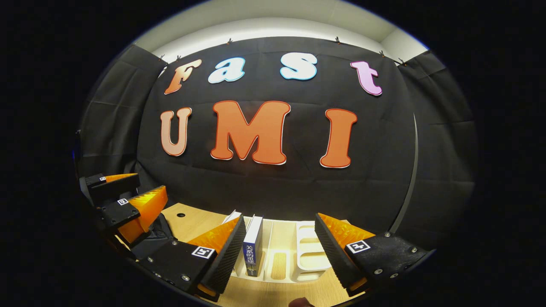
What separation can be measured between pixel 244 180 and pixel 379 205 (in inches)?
31.28

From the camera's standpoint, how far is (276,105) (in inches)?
21.48

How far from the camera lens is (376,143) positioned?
53.4cm

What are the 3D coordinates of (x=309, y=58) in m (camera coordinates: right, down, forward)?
(0.177, -0.560, 0.497)

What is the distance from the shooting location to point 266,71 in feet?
1.75

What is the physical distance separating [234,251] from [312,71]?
2.382 ft

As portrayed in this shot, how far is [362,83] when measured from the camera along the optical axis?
0.48 meters

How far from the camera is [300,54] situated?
49.9 cm

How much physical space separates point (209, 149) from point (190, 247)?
0.62 meters

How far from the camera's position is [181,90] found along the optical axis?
58.3 cm

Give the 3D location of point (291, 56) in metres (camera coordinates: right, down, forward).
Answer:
(0.090, -0.575, 0.506)

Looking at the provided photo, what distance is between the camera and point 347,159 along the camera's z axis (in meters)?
0.56

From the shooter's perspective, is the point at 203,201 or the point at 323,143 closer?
the point at 323,143

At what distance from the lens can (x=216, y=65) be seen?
1.821ft

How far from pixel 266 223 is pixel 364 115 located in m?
0.67

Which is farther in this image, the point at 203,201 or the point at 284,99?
the point at 203,201
